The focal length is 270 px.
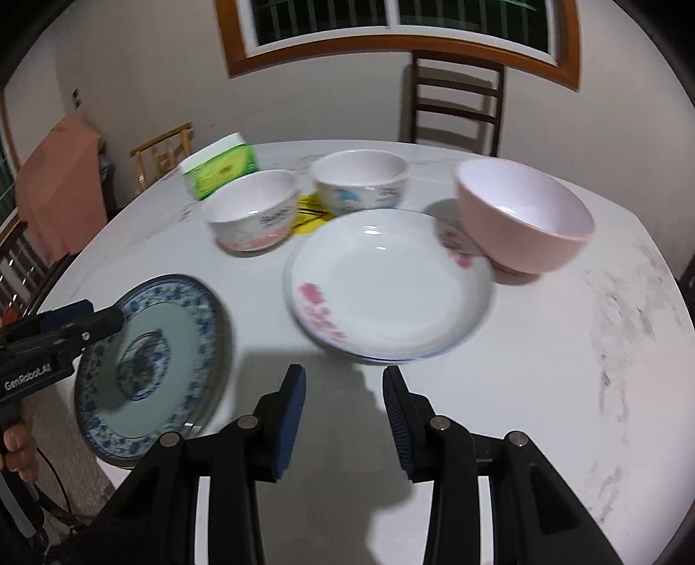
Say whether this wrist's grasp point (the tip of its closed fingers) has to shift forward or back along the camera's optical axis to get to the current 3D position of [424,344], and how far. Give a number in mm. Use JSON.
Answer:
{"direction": "forward", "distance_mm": 62}

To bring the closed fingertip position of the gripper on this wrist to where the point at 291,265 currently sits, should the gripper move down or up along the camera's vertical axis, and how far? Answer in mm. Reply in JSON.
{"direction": "up", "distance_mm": 67}

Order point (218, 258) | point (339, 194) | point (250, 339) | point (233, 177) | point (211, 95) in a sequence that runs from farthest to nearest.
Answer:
point (211, 95), point (233, 177), point (218, 258), point (339, 194), point (250, 339)

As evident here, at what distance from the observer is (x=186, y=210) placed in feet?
1.337

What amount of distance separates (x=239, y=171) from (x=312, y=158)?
147 millimetres

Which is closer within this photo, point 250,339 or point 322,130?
point 250,339

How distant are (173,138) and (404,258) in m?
1.616

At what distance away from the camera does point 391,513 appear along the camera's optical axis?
121 millimetres

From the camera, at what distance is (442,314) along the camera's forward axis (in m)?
0.209

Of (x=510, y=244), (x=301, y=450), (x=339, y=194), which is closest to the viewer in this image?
(x=301, y=450)

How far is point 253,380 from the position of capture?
0.630 feet

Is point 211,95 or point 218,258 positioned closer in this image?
point 218,258

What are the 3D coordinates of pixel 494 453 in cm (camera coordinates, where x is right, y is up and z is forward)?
(4.6, -4.7, 6.2)

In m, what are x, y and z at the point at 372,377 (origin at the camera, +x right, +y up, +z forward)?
(0.021, -0.055, 0.186)

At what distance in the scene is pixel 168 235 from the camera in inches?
14.09

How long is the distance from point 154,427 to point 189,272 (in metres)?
0.190

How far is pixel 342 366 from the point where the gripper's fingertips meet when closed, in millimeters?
66

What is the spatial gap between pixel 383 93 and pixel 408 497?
47.00 inches

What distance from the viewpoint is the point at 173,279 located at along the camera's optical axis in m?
0.241

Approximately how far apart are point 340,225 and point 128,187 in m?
2.522

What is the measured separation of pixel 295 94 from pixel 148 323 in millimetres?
1163

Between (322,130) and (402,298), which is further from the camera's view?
(322,130)

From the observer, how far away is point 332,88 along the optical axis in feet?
2.820

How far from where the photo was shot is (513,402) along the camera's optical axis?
0.514 feet

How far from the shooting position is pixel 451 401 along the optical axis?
166 mm

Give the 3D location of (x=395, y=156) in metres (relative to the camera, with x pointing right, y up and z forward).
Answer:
(0.066, 0.180, 0.294)

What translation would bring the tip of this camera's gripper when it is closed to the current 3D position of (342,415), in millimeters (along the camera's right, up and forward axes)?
(-2, -42, 40)
